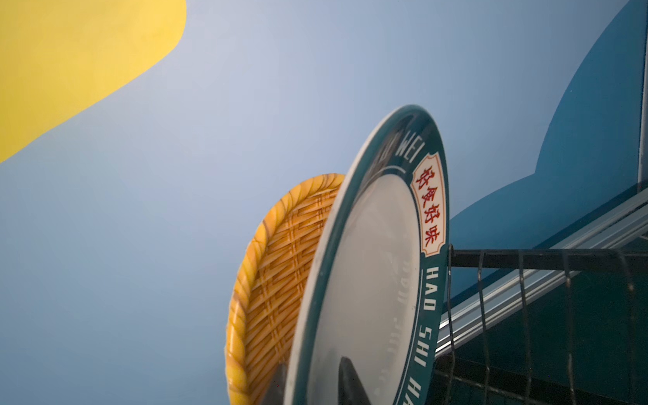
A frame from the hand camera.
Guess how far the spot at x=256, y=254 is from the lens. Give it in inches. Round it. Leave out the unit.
5

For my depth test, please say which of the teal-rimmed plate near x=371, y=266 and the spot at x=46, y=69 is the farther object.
spot at x=46, y=69

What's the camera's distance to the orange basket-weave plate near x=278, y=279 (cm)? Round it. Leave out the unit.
13

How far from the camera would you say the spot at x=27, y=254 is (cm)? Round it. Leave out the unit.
23

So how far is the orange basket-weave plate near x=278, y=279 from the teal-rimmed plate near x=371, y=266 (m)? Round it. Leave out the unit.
0.05

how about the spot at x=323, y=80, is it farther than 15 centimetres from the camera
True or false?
True.

